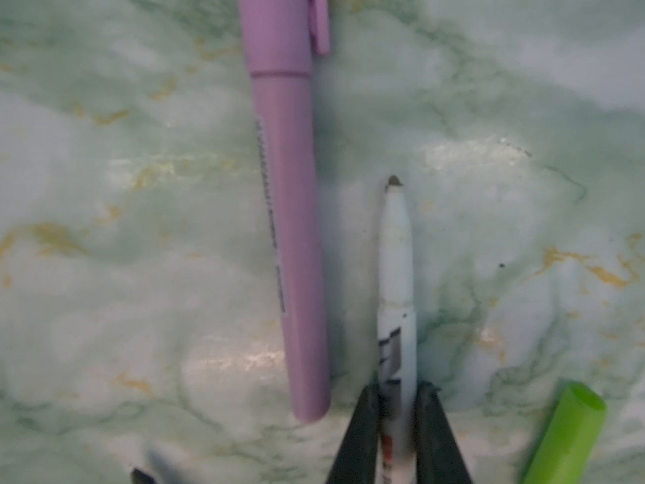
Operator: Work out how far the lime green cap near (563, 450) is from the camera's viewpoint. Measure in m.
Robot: 0.087 meters from the camera.
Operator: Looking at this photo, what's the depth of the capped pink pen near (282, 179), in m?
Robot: 0.073 meters, roughly.
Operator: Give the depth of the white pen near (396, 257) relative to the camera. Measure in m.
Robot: It's about 0.078 meters away.
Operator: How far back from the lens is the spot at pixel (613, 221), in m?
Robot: The depth is 0.073 meters.
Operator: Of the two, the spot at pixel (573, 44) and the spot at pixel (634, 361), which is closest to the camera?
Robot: The spot at pixel (573, 44) is in front.
